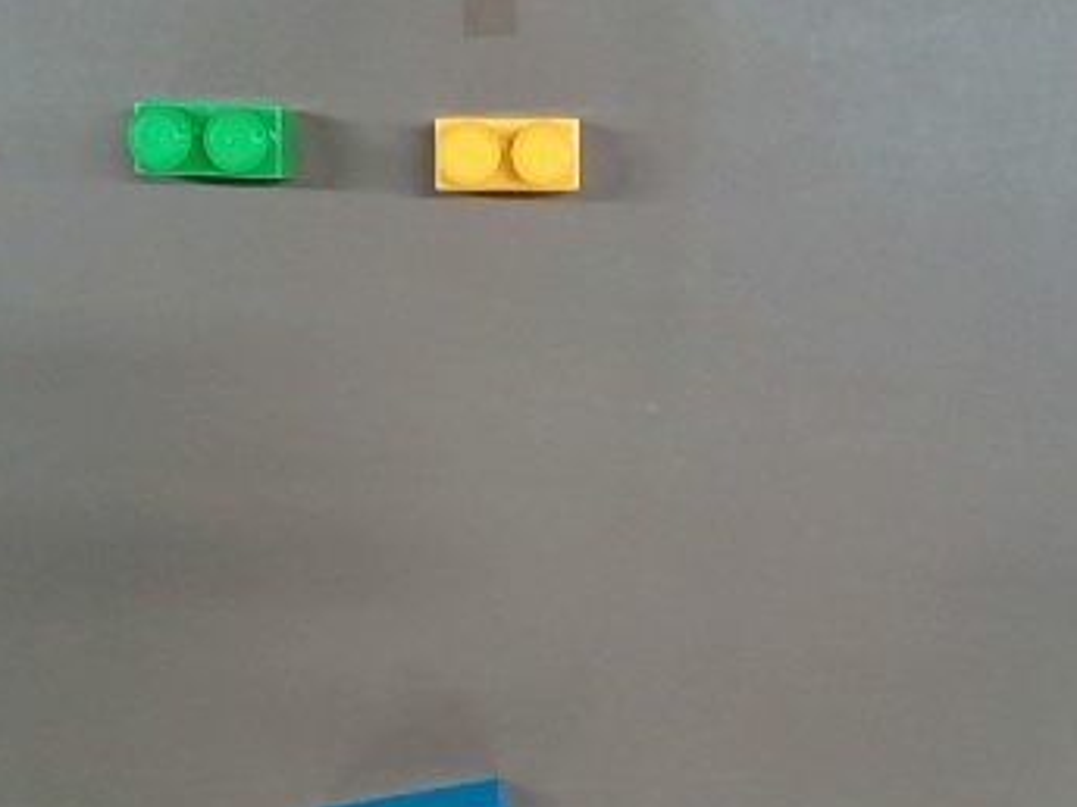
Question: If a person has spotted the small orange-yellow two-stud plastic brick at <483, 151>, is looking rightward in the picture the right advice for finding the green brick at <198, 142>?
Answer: no

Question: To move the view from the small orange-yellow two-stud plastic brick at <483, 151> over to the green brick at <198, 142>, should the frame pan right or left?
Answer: left

